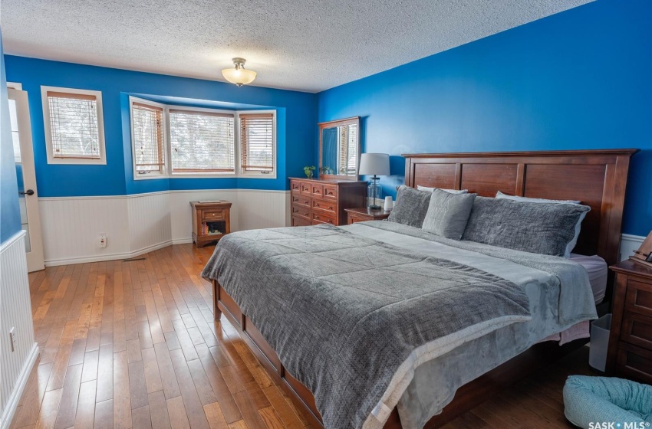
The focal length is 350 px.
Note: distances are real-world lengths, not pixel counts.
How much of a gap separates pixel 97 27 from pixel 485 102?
358 centimetres

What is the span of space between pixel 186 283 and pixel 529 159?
356cm

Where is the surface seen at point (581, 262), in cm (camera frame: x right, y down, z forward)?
(168, 31, 232)

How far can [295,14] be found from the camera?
2.80 meters

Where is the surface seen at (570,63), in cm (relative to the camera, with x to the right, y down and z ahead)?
(184, -114, 267)

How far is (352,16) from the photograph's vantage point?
111 inches

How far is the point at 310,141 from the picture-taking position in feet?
19.9

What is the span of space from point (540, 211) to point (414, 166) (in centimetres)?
167

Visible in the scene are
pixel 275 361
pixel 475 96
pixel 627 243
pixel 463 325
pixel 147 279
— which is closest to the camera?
pixel 463 325

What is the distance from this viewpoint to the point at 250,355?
249 centimetres

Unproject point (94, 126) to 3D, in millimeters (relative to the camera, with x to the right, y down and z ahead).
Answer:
(-2954, -1122, 4520)

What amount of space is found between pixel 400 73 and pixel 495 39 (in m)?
1.19

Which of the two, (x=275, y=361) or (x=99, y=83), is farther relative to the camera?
(x=99, y=83)

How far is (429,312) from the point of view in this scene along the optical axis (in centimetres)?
148

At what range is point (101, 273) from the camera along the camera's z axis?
4.19 m

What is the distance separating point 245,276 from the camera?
233cm

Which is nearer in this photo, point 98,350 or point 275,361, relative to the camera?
point 275,361

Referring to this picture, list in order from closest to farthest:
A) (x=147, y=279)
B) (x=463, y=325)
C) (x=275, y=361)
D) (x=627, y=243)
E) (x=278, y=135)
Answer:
(x=463, y=325)
(x=275, y=361)
(x=627, y=243)
(x=147, y=279)
(x=278, y=135)

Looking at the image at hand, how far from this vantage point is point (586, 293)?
211 cm

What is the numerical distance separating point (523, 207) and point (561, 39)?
1348 millimetres

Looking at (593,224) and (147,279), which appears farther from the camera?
(147,279)

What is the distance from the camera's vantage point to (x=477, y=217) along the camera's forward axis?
112 inches

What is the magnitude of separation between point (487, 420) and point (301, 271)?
1.25 m
